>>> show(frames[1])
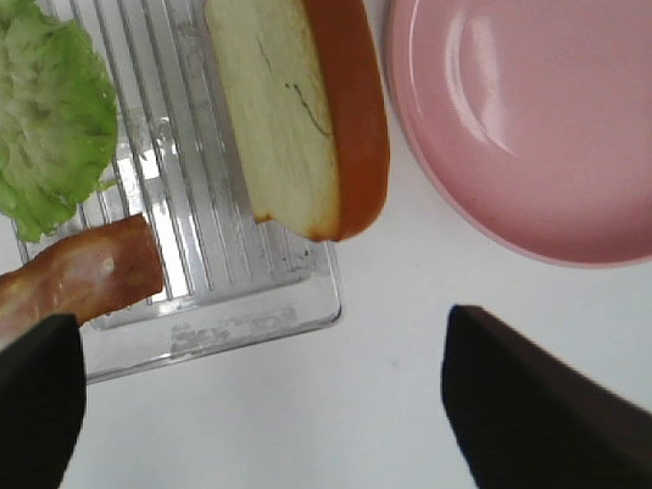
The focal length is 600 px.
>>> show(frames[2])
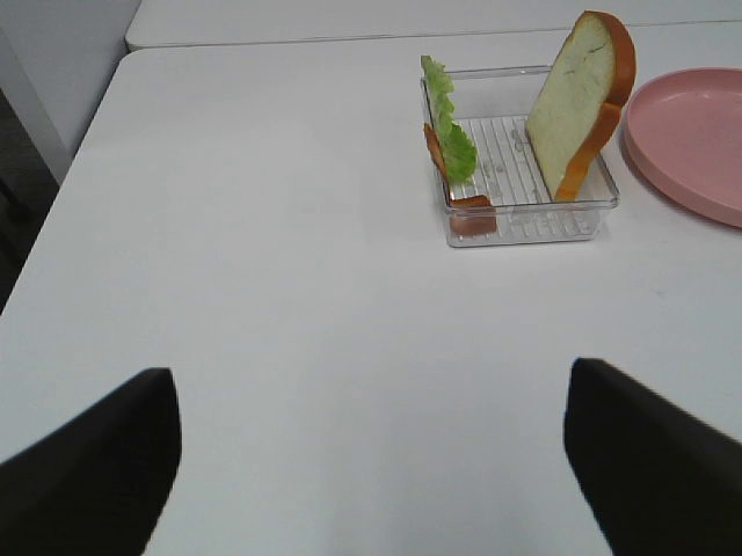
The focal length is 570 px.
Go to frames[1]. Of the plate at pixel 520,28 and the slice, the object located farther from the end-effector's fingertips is the plate.
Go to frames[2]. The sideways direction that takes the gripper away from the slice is left.
